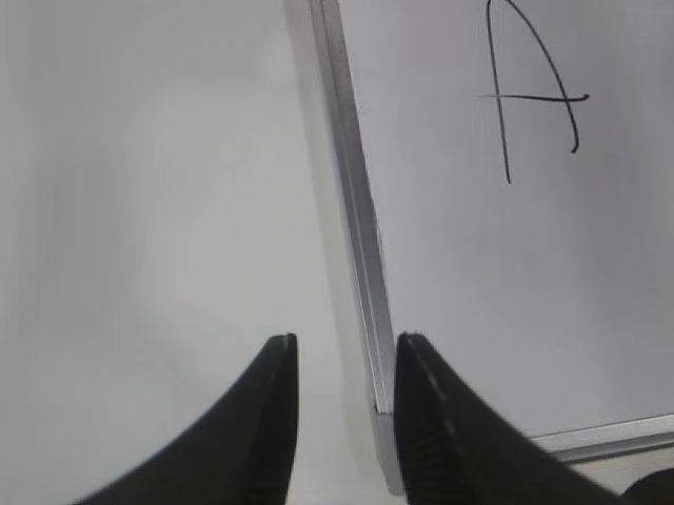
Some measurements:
[request] Is the surface at (x=146, y=452) less than 200 millimetres out from the lens? Write 1 for yes and 0 for no.
[reply] 0
[request] Estimate depth: the surface at (x=381, y=293). [millimetres] No need to be exact.
[reply] 313 millimetres
[request] What's the depth to the surface at (x=229, y=314) in millimetres? No need to be exact.
[reply] 312 millimetres
